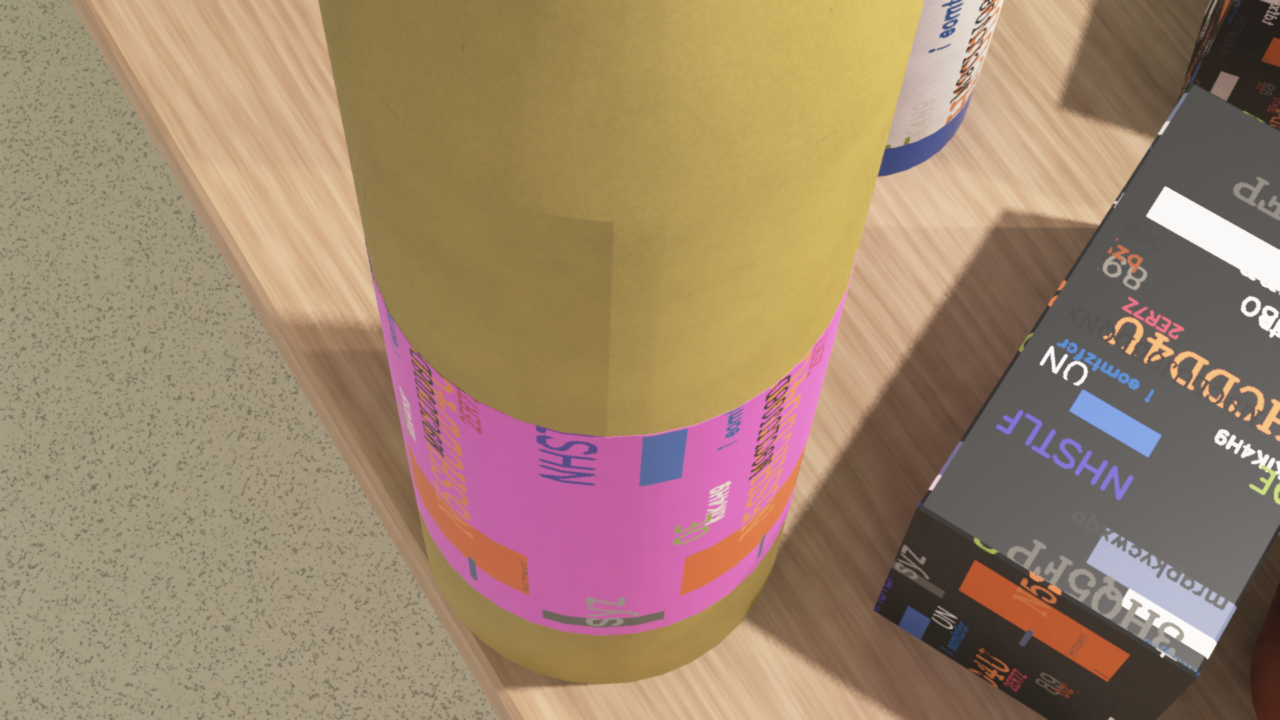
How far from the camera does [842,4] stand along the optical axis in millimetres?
282

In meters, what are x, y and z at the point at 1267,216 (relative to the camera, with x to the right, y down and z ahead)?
(0.140, -0.032, 0.472)

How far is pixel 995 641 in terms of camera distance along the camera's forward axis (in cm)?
47.7

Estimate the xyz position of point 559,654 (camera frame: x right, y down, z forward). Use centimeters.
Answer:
(-1.8, 6.7, 48.0)

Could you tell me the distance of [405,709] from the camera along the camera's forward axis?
4.098 feet

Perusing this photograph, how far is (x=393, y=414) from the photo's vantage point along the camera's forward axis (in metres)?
0.525

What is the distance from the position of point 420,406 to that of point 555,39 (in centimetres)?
13.1

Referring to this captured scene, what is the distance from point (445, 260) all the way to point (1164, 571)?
193 millimetres

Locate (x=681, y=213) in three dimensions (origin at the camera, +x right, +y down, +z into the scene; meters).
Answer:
(0.006, -0.020, 0.287)

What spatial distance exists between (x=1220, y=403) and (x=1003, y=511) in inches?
2.15

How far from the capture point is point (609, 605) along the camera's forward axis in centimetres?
44.2

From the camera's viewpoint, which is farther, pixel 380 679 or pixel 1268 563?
pixel 380 679

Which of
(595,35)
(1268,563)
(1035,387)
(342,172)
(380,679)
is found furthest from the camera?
(380,679)

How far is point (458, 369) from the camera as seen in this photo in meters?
0.352

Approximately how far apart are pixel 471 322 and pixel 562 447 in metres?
0.041

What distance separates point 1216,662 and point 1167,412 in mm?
85

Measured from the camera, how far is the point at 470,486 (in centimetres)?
40.3

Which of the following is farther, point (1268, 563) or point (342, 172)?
point (342, 172)

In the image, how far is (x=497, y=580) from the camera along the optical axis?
1.465ft

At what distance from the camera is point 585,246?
294 mm

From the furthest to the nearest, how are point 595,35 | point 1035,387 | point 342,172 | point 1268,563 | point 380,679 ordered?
1. point 380,679
2. point 342,172
3. point 1268,563
4. point 1035,387
5. point 595,35

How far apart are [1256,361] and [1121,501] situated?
4.6 cm
